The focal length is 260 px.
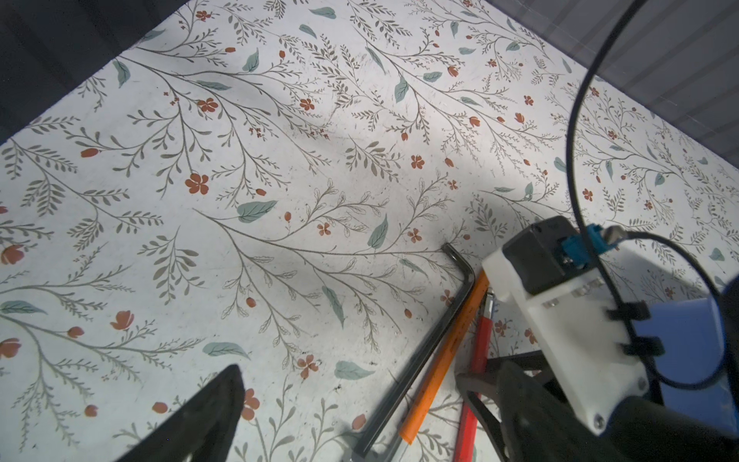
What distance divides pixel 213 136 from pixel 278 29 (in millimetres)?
148

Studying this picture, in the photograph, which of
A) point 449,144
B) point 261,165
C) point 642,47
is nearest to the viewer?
point 261,165

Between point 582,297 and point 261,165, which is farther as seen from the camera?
point 261,165

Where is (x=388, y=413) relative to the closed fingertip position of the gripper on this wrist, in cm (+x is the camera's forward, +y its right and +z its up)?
(10.5, 1.5, -8.0)

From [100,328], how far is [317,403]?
0.15 meters

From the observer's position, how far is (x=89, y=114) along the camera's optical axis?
21.4cm

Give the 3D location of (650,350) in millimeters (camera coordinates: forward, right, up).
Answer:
(122, 132, -53)

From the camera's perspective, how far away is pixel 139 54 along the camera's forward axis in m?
0.24

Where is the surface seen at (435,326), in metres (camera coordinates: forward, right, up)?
(0.232, 0.058, -0.080)

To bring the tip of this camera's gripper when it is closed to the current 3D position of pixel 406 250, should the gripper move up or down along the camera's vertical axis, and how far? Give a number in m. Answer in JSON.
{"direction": "up", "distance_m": 0.034}

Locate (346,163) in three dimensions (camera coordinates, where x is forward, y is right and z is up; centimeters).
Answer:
(26.1, -2.3, 6.3)

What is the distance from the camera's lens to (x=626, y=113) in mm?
415

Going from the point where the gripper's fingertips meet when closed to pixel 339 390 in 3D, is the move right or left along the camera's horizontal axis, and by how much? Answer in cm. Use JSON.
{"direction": "left", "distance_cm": 2.3}

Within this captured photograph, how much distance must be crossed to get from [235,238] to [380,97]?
21.0 centimetres

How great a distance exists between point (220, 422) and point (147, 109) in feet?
0.85

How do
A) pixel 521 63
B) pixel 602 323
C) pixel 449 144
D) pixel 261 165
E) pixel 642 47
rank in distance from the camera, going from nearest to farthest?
1. pixel 602 323
2. pixel 261 165
3. pixel 449 144
4. pixel 521 63
5. pixel 642 47

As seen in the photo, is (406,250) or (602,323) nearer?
(602,323)

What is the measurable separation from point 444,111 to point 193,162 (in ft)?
0.89

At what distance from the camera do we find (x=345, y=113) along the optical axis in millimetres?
278

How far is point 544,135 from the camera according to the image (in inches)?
13.78

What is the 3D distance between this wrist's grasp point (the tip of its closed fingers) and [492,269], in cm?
10.8

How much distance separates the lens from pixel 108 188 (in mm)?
201

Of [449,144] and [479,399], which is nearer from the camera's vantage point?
[479,399]

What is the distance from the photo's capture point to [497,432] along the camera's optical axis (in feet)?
0.58

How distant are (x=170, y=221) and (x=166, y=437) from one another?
18.6 cm

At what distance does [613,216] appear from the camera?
33.4cm

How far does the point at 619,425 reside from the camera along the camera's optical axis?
0.392 ft
